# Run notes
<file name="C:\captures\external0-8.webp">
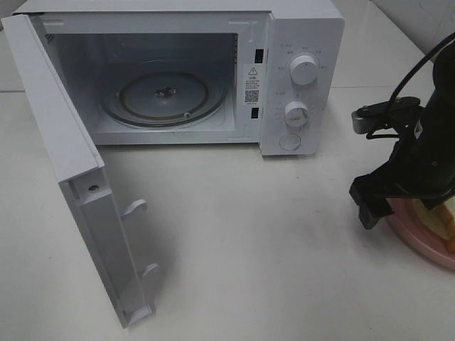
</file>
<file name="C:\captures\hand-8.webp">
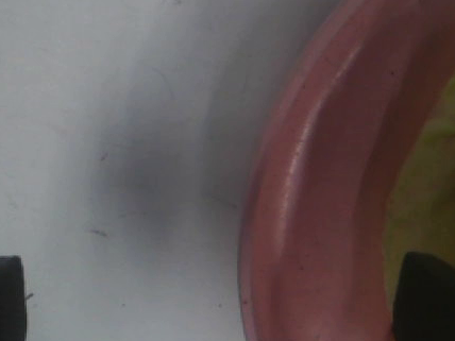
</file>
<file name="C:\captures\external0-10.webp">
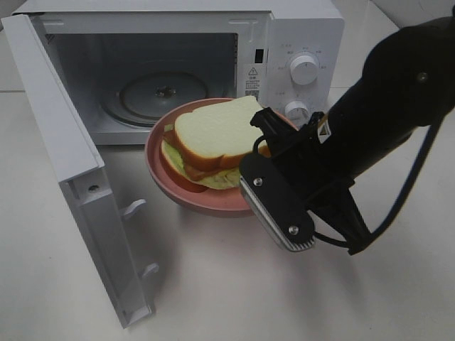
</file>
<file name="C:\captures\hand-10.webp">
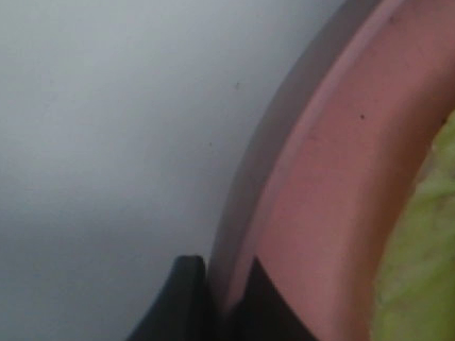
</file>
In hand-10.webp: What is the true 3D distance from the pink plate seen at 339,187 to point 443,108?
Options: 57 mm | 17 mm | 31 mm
31 mm
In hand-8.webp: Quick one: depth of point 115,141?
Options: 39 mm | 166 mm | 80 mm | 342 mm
166 mm
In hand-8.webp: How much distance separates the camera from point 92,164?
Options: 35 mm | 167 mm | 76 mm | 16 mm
167 mm
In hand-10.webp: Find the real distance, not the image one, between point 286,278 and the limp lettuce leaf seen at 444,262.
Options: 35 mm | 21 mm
35 mm
